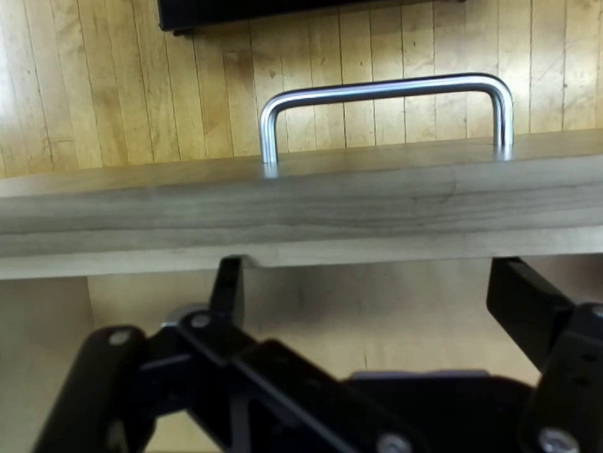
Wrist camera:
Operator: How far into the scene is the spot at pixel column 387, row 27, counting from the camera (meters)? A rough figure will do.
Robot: 0.88
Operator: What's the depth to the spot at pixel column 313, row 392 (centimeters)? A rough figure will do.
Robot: 9
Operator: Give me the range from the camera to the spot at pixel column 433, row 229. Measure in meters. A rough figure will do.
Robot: 0.15
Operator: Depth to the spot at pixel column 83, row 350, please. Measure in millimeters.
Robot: 103
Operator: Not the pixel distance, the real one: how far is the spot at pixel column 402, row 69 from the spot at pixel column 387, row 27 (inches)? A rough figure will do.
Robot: 3
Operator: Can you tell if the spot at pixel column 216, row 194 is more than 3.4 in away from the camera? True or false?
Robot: true
